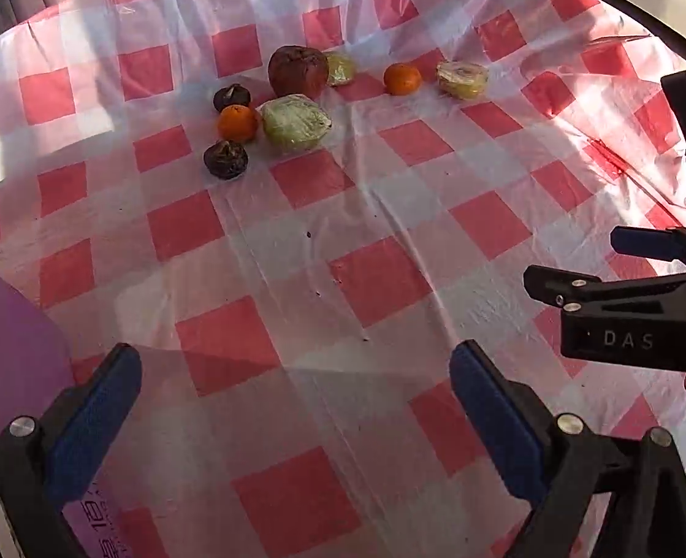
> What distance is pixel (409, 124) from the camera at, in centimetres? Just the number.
36.0
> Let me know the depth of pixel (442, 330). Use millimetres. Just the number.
249
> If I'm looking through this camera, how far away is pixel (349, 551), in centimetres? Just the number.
17.6
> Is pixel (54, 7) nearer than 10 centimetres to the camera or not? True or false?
false
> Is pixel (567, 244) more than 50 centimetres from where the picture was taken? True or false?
false
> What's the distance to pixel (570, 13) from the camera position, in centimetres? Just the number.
29.0
